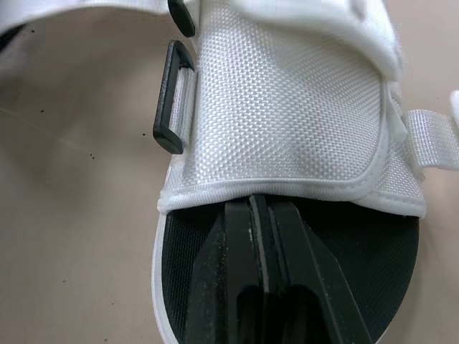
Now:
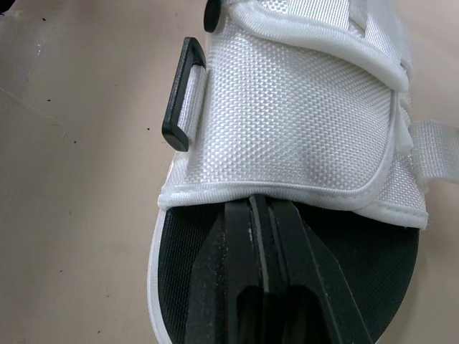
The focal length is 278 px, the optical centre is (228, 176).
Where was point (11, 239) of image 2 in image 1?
[10, 251]
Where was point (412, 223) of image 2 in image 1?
[411, 212]
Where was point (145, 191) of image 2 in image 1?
[144, 197]
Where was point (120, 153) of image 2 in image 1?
[117, 160]
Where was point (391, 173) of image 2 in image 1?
[388, 162]
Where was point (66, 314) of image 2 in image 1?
[71, 325]
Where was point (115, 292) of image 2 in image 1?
[120, 299]
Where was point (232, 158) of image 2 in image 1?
[227, 157]
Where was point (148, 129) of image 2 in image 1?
[144, 134]
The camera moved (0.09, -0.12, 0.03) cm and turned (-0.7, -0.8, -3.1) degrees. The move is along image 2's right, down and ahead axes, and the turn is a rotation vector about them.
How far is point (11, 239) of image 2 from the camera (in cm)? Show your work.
Same point in image 1: (10, 251)
Lens distortion: small
Without the rotation = (10, 251) rotated by (0.7, 0.8, 3.1) degrees = (13, 235)
Parallax in y = 235 - 239 = -4 px, too small to triangulate
Depth ~ 10.1 cm
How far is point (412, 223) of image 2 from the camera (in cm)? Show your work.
Same point in image 1: (411, 212)
Lens distortion: small
Without the rotation = (411, 212) rotated by (0.7, 0.8, 3.1) degrees = (414, 219)
Parallax in y = 219 - 223 = -4 px, too small to triangulate
Depth ~ 10.8 cm
